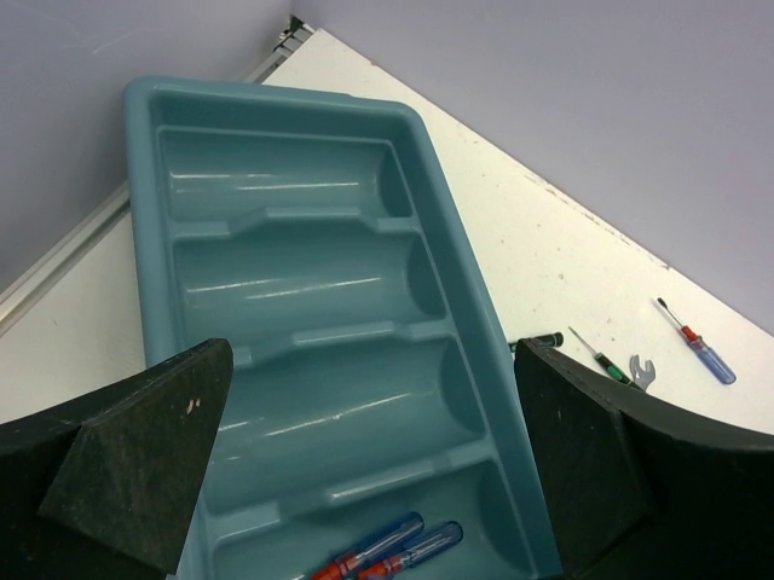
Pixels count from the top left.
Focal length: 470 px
[request] The teal-blue tray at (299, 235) - right of the hand or not? Write 1 for yes and 0 for no.
[reply] 0
